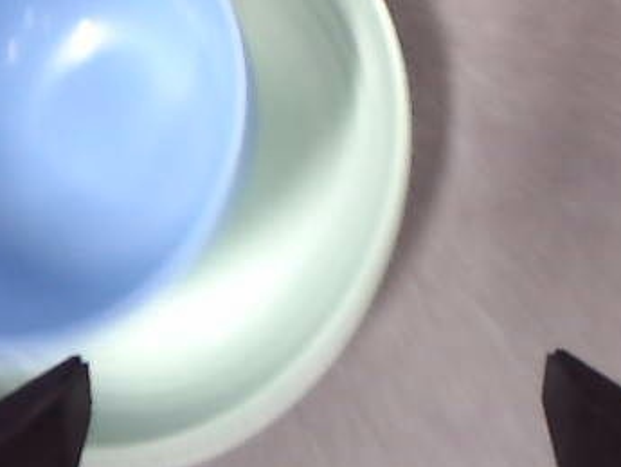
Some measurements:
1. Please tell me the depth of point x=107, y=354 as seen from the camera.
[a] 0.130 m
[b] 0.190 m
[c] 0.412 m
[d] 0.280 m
d
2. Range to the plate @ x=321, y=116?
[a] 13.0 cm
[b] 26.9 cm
b
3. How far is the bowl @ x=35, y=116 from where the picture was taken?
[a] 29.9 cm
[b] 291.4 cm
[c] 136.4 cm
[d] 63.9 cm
a
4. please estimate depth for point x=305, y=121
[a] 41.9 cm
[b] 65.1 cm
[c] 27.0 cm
c
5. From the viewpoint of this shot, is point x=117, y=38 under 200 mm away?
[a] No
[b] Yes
a
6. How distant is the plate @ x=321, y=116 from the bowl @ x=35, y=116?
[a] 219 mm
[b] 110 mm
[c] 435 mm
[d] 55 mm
b
